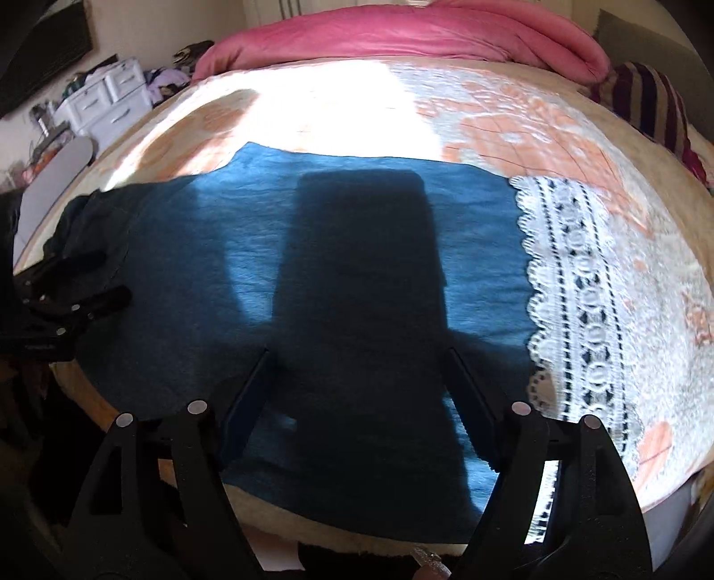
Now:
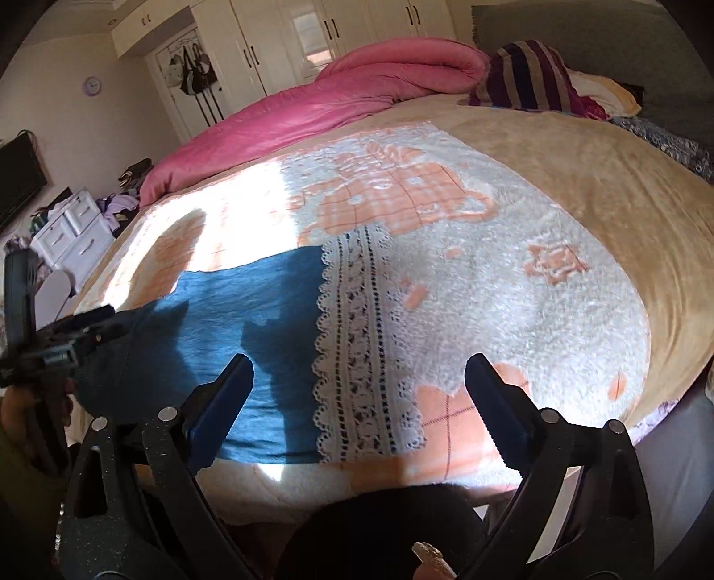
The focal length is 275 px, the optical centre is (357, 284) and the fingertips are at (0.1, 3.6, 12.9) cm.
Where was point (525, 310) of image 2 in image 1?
[683, 366]
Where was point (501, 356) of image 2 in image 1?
[669, 413]
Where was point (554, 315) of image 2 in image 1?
[697, 380]
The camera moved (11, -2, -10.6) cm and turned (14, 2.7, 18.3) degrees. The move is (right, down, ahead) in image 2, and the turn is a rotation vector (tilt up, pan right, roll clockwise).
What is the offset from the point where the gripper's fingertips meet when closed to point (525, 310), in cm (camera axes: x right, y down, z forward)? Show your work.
In image 1: (683, 366)
Lens distortion: too large to triangulate
Depth ≈ 18.3 cm
Right of the camera ≈ 13.0 cm
Down from the camera ≈ 2.1 cm
Offset = (right, down, depth) - fingertips = (13.0, 2.1, 18.3) - (0.1, 3.6, 12.9) = (12.9, -1.5, 5.4) cm
If I closed now, would that point be between the fingertips? no
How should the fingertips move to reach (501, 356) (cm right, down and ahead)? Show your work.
In image 1: (669, 413)
Lens distortion: too large to triangulate
Depth ≈ 16.6 cm
Right of the camera ≈ 9.9 cm
Down from the camera ≈ 5.0 cm
Offset = (right, down, depth) - fingertips = (9.9, 5.0, 16.6) - (0.1, 3.6, 12.9) = (9.8, 1.4, 3.7) cm
If I closed now, would that point be between the fingertips? no
